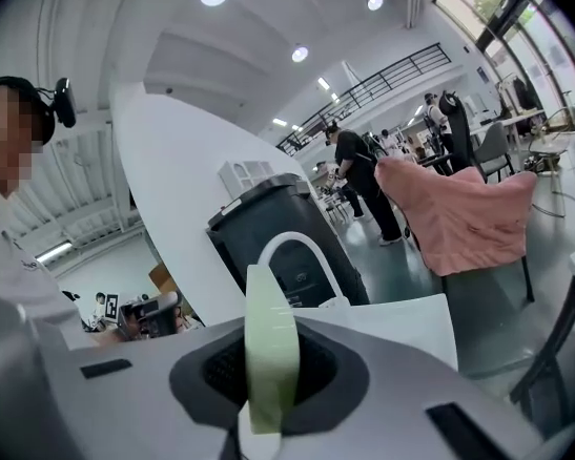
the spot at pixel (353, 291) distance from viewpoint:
0.78 m
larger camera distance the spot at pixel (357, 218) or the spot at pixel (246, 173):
the spot at pixel (357, 218)
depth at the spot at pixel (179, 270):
0.70 m
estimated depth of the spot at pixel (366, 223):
2.77 m
